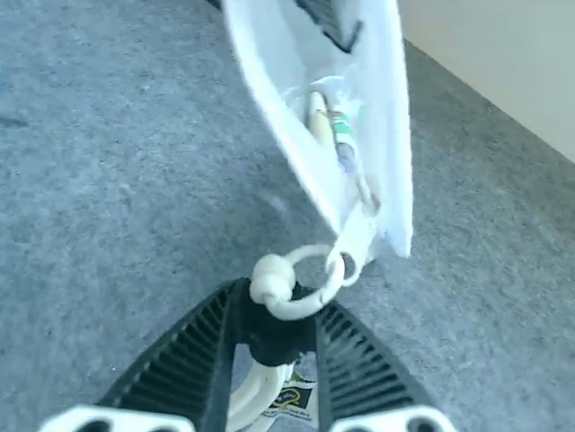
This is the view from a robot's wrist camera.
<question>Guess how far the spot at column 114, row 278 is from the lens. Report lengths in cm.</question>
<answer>Roughly 24.2 centimeters.</answer>
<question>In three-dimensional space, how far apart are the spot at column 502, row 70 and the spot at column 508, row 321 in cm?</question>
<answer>Roughly 28.1 centimeters.</answer>
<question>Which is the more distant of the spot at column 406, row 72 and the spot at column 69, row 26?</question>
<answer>The spot at column 406, row 72.</answer>
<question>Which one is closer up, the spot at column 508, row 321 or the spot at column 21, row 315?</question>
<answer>The spot at column 21, row 315.</answer>
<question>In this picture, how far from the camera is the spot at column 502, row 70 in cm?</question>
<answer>Roughly 43.0 centimeters.</answer>
